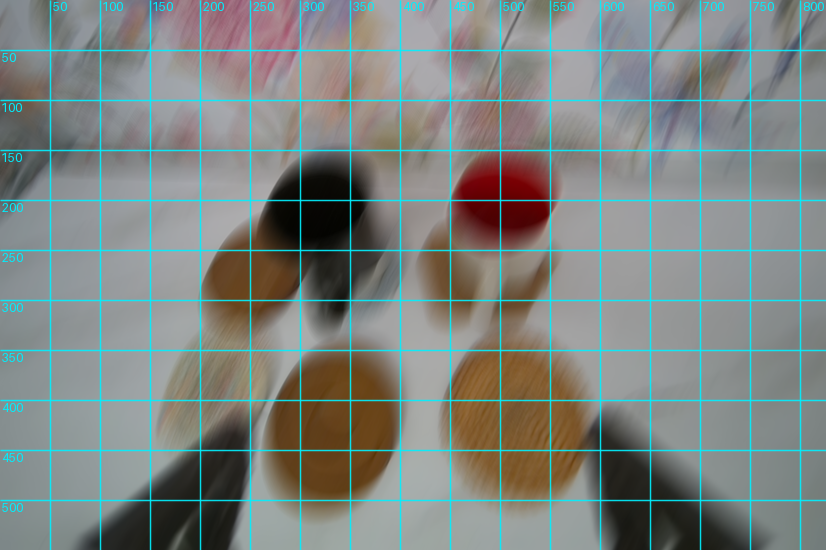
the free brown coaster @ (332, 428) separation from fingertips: 217 millimeters.
